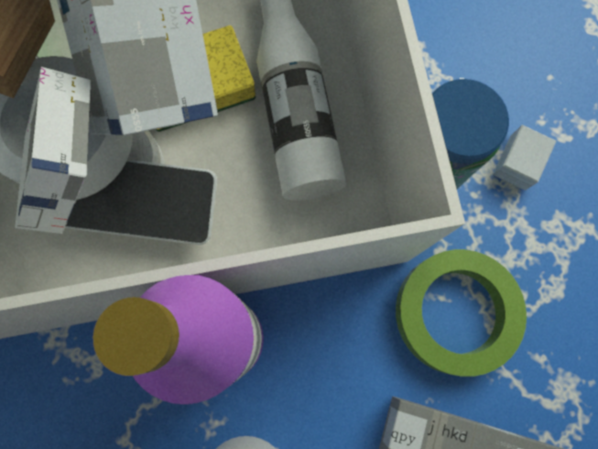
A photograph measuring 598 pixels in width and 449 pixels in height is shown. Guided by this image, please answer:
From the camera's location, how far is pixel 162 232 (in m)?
0.481

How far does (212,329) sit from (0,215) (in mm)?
346

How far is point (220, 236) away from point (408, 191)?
0.186 meters

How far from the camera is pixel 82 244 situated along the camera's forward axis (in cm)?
51.2

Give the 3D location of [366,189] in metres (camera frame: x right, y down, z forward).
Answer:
(0.067, -0.035, 0.531)

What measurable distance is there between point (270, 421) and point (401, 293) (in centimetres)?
16.7

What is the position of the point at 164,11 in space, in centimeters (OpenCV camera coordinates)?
(-9.3, -14.7, 37.2)

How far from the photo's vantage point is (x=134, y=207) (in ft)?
1.573

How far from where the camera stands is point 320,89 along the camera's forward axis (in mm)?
498

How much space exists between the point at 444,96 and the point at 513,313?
0.685 ft

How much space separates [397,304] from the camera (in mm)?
500

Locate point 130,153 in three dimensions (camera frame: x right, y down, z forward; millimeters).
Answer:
(-157, -66, 496)

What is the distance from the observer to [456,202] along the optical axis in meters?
0.356

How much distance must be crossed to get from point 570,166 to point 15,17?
1.692 ft

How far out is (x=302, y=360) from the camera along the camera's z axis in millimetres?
496

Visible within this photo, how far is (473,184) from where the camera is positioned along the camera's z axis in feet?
1.762

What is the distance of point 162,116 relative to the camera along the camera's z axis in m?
0.382
